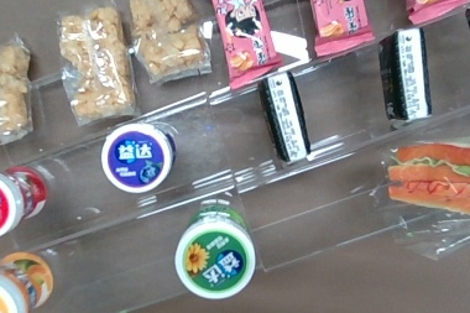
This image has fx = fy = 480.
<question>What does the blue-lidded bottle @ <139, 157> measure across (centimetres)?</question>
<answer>5.7 cm</answer>
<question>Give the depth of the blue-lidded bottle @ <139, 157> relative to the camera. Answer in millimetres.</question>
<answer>380 mm</answer>
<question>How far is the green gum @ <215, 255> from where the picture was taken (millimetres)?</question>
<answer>325 mm</answer>
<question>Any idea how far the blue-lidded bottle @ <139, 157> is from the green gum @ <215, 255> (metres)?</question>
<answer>0.109 m</answer>
